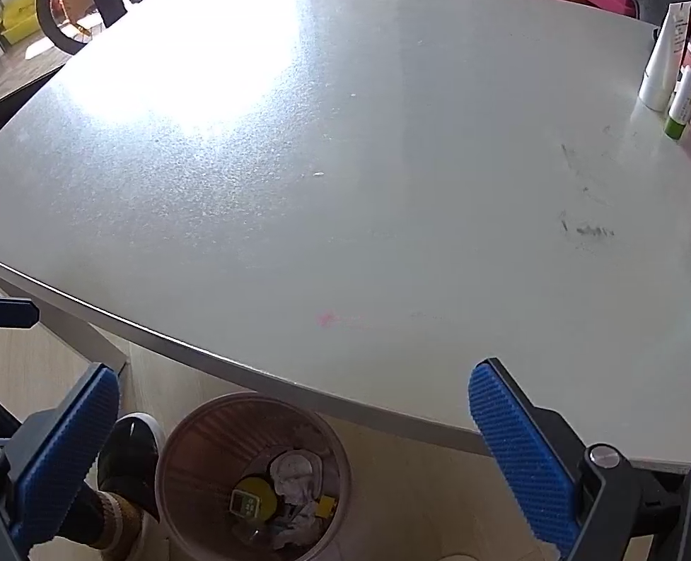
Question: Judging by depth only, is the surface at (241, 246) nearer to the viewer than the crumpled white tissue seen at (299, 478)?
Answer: yes

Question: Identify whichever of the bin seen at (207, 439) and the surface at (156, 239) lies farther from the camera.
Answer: the bin seen at (207, 439)

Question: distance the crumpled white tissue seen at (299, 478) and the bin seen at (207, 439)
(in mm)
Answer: 162 mm

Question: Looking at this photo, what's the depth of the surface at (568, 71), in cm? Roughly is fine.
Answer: 34 cm

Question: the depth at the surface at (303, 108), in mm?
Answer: 339 mm

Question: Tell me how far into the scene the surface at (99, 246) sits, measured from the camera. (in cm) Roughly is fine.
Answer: 28 cm

